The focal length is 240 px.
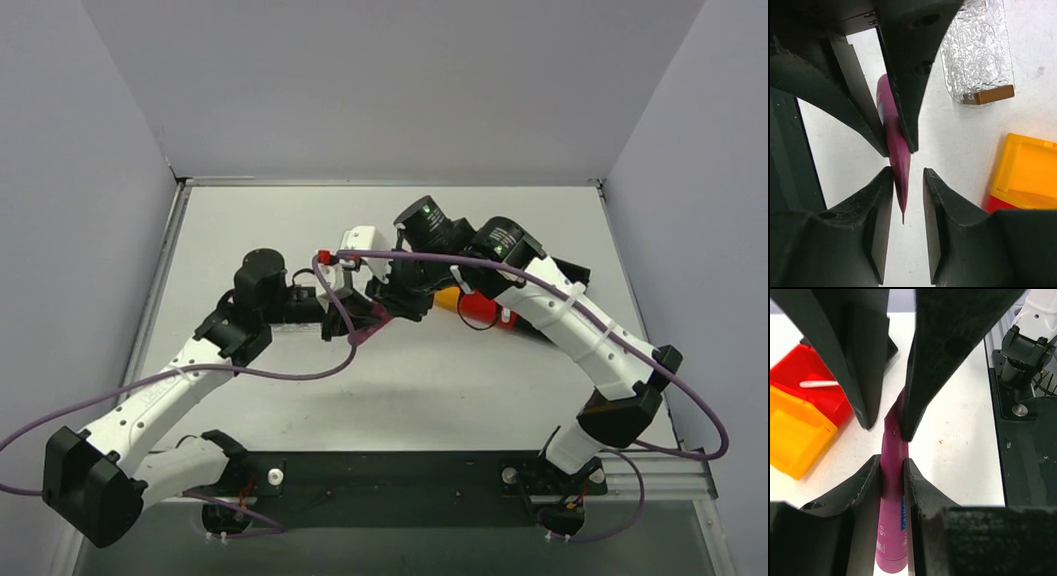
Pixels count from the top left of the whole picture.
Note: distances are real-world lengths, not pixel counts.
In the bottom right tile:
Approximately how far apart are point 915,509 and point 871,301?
3.22 inches

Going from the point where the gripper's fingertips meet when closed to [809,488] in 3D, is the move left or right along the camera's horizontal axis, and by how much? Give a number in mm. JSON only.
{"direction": "left", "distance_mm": 173}

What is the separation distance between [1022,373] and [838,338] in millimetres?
470

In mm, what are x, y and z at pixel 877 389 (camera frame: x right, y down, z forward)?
(-20, -24, 128)

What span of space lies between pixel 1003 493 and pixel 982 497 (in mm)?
38

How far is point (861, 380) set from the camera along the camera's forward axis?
10.1 cm

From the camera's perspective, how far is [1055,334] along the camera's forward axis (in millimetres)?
386

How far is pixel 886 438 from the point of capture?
126 millimetres

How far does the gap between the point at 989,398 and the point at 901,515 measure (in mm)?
417

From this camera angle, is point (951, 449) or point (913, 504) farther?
point (951, 449)

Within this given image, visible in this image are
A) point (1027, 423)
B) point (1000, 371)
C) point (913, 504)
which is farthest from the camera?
point (1000, 371)

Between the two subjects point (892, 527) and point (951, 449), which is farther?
point (951, 449)

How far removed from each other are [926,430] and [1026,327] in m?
0.242

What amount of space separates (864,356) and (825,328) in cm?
2.8

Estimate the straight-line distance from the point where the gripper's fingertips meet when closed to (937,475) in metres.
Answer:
0.285

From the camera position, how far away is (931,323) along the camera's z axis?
0.061 metres

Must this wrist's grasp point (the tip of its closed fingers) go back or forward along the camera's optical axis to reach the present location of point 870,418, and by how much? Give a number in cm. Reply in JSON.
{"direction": "back", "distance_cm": 2.2}

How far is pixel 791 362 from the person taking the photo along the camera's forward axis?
0.489m

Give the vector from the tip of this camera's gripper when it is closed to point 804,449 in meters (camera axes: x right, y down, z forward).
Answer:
(-0.177, 0.011, 0.252)

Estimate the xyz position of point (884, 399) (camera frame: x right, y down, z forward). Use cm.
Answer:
(-6.4, -7.1, 51.3)

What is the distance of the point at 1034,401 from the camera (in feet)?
1.624

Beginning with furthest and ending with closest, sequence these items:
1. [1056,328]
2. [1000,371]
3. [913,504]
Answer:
[1000,371] > [1056,328] > [913,504]

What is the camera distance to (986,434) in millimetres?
464

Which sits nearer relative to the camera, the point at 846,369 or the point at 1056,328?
the point at 846,369

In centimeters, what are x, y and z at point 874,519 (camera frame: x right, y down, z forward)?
(-1.9, 4.3, 11.5)

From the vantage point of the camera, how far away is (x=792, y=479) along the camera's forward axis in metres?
0.421

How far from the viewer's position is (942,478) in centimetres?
42.0
